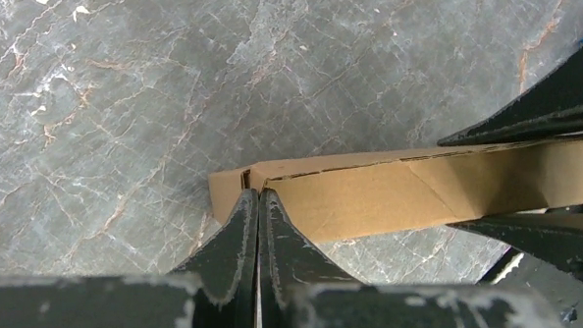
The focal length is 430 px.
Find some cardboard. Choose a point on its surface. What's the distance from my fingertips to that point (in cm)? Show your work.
Where the fingertips would meet: pixel (259, 199), depth ≈ 14.9 cm
Cardboard: pixel (354, 194), depth ≈ 16.7 cm
Ahead = object depth - fingertip depth = 16.7 - 14.9 = 1.8 cm
Right of the fingertips ≈ 3.7 cm
Down from the fingertips ≈ 0.0 cm
Distance = √(ahead² + right² + down²) = √(1.8² + 3.7² + 0.0²) = 4.1 cm
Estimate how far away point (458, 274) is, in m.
0.32
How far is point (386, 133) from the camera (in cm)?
32.6
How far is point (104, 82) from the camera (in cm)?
28.3
